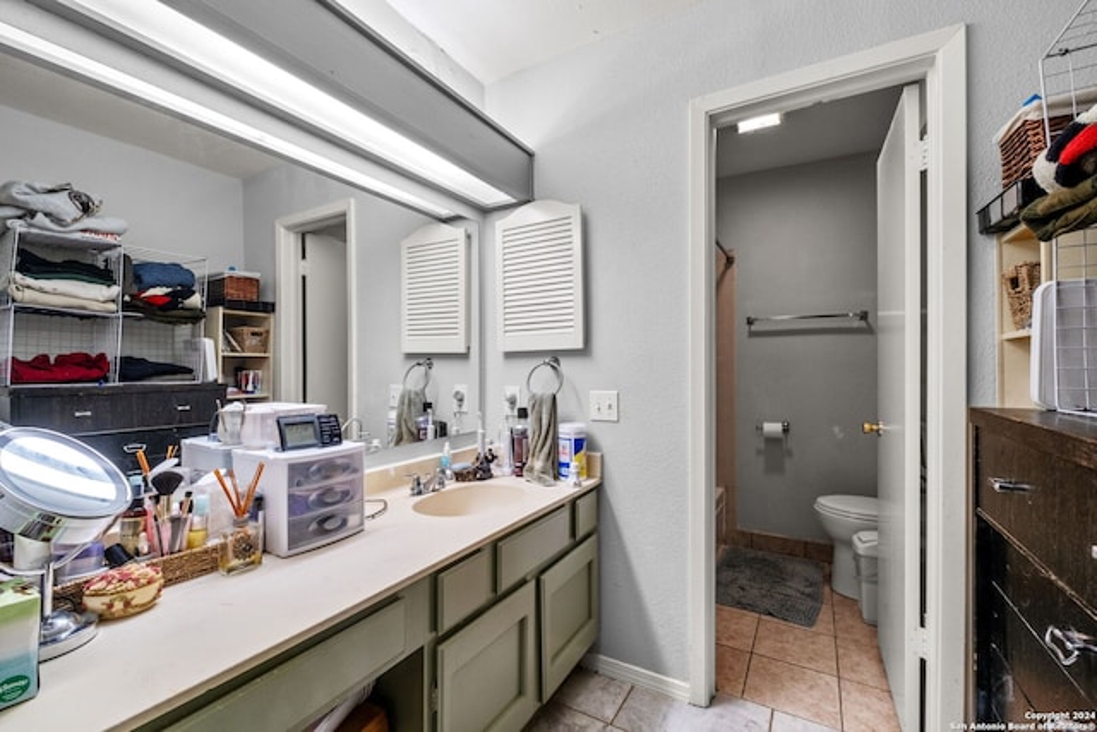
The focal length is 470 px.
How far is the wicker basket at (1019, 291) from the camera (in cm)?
119.9
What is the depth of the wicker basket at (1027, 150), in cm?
109.9
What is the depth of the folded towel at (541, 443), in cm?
183.4
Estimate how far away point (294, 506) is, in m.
1.130
